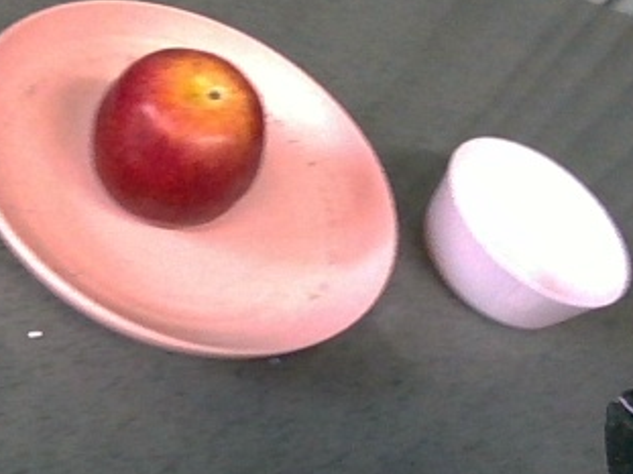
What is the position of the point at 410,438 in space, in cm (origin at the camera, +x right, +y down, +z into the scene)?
(4.1, 9.2, 37.8)

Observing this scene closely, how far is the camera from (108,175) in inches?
13.82

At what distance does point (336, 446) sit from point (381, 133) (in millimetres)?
234

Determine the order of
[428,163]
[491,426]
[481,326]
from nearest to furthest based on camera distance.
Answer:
[491,426]
[481,326]
[428,163]

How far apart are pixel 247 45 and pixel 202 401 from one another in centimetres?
22.5

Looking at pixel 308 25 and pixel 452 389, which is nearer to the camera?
pixel 452 389

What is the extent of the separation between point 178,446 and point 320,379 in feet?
0.269

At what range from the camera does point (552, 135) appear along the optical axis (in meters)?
0.628

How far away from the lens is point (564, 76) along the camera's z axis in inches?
27.62

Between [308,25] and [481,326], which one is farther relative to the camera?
[308,25]

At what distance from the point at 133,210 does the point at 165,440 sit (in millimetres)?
104

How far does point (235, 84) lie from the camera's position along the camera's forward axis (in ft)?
1.166

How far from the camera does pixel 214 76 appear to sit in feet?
1.158

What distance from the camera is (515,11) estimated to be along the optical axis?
0.745 metres

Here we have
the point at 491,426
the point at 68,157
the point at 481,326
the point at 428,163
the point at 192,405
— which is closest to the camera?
the point at 192,405

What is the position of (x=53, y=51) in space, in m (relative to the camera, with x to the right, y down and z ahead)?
(-0.134, -0.095, 0.402)

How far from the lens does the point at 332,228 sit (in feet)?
1.421

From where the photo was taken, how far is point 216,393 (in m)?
0.340

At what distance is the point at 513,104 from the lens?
0.631m

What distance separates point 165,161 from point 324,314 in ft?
0.345

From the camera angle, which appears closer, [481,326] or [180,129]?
[180,129]

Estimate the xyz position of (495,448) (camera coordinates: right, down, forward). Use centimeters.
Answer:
(8.4, 10.1, 40.1)

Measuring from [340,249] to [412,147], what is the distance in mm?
135
